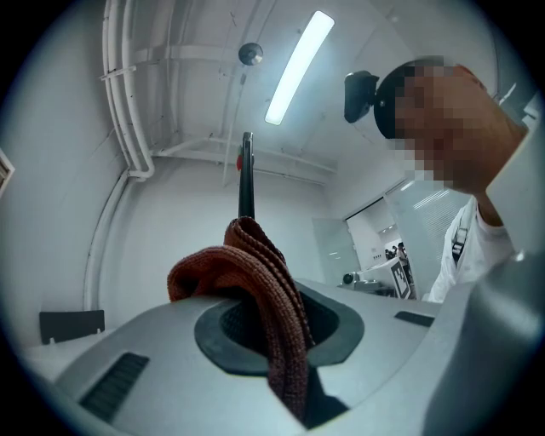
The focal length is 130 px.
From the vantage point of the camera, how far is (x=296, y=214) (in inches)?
89.75

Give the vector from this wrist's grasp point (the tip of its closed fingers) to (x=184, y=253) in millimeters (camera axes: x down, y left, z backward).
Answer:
(413, 1144, -1313)

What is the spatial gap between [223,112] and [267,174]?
4.362 feet

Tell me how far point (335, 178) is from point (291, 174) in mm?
1032

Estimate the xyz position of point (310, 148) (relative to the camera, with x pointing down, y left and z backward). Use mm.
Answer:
(-1316, -709, -2258)

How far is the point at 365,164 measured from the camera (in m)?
1.985

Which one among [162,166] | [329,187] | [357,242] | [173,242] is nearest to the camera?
[173,242]

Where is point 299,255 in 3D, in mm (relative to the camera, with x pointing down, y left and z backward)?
(594, -402, -1935)

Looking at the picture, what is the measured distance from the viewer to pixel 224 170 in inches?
68.96

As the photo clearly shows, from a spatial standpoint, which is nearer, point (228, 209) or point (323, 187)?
point (228, 209)

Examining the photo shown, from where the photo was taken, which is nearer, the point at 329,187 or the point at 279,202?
the point at 279,202

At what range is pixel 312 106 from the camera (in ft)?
5.135

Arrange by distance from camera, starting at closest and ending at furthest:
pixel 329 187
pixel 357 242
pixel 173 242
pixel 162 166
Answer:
pixel 173 242
pixel 162 166
pixel 357 242
pixel 329 187

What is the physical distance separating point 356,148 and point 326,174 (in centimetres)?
88.8

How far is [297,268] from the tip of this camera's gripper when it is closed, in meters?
1.897

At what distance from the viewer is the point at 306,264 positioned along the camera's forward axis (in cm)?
190.3

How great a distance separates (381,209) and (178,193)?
10.913 ft

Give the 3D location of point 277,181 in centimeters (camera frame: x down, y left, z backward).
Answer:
(-68.9, -7.3, -246.6)

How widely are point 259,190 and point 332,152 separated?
1.692 metres

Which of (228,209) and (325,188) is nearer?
(228,209)

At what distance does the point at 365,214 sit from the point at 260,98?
102.20 inches

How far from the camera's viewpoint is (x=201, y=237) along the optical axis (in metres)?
1.593

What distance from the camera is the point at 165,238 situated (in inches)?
54.84

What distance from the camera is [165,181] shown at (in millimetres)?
1679

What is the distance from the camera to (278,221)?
2.075 metres

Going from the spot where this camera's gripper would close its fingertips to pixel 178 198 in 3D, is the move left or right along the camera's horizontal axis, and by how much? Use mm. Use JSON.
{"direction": "left", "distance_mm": 1434}

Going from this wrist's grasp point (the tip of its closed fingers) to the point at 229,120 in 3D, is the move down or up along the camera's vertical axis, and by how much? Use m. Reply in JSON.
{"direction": "up", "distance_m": 1.523}
